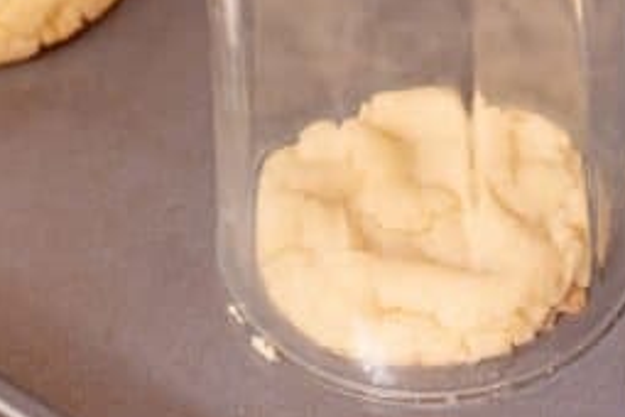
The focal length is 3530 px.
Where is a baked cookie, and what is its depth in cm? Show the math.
Position in the image: (425, 229)
Edges: (258, 239), (587, 219)
Apparent size = sqrt((587 - 258)**2 + (239 - 219)**2) = 330 px
Actual size ~ 6.0 cm
Distance from the camera = focal length * actual size / apparent size = 3530 * 6.0 / 330 = 64.2 cm
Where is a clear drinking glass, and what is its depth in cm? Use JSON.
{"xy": [430, 18], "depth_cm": 65.9}
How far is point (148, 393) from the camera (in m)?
0.638
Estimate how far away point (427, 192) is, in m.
0.652
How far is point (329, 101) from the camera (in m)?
0.669
